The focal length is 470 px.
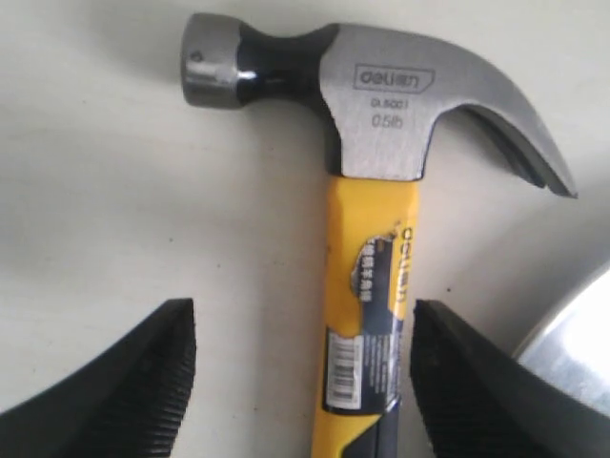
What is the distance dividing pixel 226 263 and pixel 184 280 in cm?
1.4

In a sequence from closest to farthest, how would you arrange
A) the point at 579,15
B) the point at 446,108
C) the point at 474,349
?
1. the point at 474,349
2. the point at 446,108
3. the point at 579,15

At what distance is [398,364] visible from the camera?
0.460 ft

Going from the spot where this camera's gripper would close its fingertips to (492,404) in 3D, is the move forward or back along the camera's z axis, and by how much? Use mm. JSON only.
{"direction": "back", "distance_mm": 43}

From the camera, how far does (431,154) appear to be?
0.146 m

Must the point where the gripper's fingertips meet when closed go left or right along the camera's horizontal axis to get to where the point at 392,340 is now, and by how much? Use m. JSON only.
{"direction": "right", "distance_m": 0.024}

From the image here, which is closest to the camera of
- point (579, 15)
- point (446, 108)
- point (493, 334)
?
point (446, 108)

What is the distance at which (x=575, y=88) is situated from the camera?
5.75 inches

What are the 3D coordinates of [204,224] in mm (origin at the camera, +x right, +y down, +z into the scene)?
(-30, 5, 143)

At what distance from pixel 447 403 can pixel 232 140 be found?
8.9cm

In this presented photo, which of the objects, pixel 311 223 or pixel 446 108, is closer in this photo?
pixel 446 108

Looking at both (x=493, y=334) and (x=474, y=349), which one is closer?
(x=474, y=349)

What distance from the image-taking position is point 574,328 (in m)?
0.156

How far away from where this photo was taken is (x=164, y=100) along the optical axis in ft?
0.441

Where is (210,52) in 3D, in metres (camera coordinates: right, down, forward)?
(-0.022, -0.037, 0.111)

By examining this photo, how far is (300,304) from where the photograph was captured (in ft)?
0.499

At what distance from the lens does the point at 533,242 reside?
156mm

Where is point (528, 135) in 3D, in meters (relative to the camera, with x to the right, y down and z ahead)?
(0.058, -0.019, 0.122)

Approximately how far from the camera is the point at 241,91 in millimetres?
116

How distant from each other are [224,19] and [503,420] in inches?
4.00

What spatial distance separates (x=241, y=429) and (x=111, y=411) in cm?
10.0

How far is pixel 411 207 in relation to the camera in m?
0.127

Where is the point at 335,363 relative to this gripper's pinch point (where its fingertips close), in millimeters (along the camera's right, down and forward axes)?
(8, 13, 17)

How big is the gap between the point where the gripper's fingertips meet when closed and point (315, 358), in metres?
0.041

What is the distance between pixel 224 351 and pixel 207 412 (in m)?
0.023
